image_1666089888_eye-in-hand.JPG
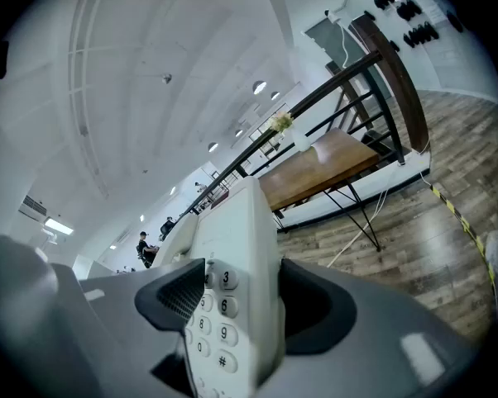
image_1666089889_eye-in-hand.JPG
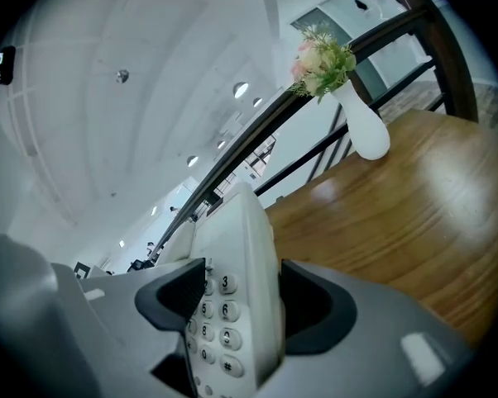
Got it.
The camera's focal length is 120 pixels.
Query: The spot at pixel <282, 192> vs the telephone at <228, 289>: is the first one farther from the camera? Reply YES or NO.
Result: YES
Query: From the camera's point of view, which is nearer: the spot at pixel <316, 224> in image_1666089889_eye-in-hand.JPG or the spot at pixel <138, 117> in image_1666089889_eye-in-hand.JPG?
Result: the spot at pixel <316, 224> in image_1666089889_eye-in-hand.JPG
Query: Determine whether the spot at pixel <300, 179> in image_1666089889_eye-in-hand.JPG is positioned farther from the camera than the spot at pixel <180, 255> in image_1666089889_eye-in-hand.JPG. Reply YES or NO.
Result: YES
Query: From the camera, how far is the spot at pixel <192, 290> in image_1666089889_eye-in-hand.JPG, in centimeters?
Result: 6.7 cm
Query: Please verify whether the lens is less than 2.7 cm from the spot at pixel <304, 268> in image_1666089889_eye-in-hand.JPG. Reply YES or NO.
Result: NO
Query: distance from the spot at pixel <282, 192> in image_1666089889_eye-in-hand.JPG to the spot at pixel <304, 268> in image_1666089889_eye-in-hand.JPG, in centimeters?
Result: 201.1 cm
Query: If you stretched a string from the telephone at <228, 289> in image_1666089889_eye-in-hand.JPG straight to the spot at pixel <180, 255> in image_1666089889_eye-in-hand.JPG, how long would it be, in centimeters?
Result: 8.2 cm
